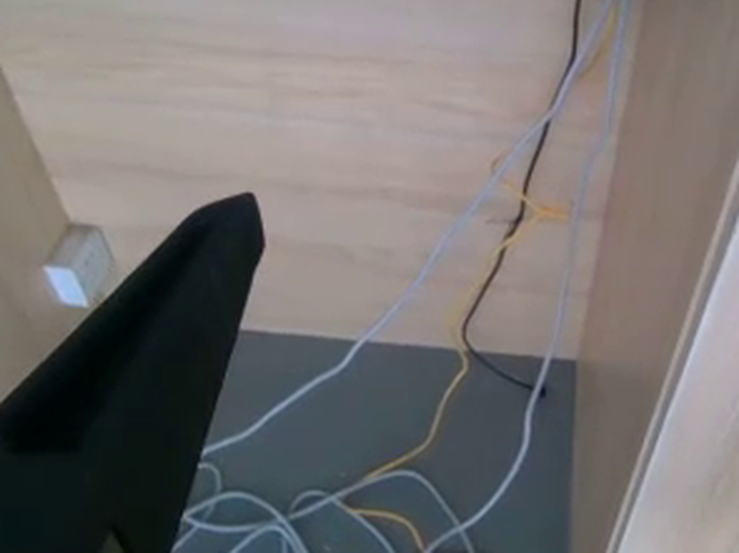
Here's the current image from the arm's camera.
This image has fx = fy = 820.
Are the camera and the spot at [71, 161] separated by more than 92 cm?
yes
Estimate the distance from the camera to the spot at [63, 148]. I need it in centimeters. Tell me briefly.
123 cm or so.
Given 60 cm, is the spot at [319, 106] nearer the camera than that?
no
Can you measure the spot at [389, 531] to the spot at [63, 148] (centimeters)? Tell me briefly.
Around 69 cm.
So how far away from us is the spot at [539, 516] in this picture (centimeters)? Tell me briefly.
Estimated at 119 cm.
